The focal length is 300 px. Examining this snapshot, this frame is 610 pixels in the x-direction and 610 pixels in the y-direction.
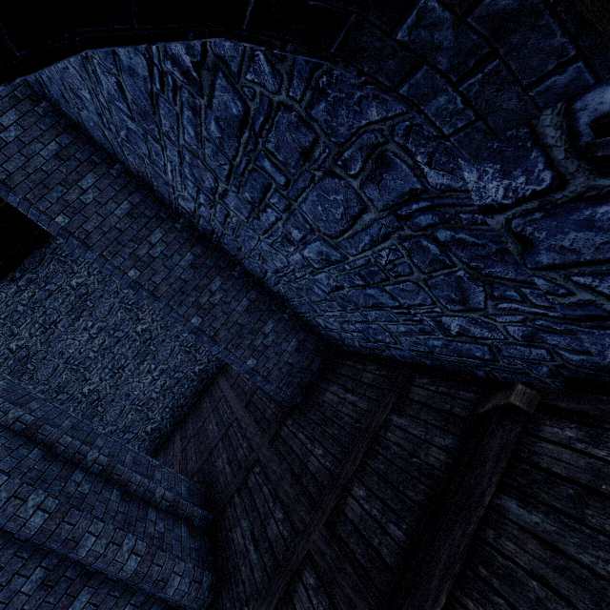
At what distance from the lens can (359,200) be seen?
8.34 ft

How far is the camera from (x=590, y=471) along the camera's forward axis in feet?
7.01

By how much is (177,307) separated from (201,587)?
487 cm

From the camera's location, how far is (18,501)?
4215 mm

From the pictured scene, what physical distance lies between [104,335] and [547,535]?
54.9 ft

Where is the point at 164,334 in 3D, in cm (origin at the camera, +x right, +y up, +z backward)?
(-714, -148, -1548)

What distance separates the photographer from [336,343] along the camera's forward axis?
7148 millimetres

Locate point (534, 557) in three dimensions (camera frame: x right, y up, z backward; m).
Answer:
(1.55, -1.71, -2.07)

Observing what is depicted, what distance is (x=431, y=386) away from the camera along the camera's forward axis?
4.46 metres

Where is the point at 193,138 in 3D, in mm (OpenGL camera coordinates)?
(-1229, 1840, -3375)

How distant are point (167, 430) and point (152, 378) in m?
2.73

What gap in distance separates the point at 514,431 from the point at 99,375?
16588 millimetres

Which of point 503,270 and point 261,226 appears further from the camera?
point 261,226

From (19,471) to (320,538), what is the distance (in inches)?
180

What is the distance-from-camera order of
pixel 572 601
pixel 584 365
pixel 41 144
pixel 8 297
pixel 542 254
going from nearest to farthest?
pixel 542 254 → pixel 572 601 → pixel 584 365 → pixel 41 144 → pixel 8 297

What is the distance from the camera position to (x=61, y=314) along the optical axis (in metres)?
13.9

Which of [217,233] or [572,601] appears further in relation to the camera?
[217,233]

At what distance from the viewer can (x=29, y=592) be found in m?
4.46

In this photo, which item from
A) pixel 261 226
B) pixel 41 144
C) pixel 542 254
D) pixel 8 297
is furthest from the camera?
pixel 8 297

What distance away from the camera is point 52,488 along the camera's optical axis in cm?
470

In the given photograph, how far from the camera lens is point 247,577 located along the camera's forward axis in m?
4.76

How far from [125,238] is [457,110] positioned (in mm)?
6280

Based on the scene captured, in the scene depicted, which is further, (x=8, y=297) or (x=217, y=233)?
(x=8, y=297)
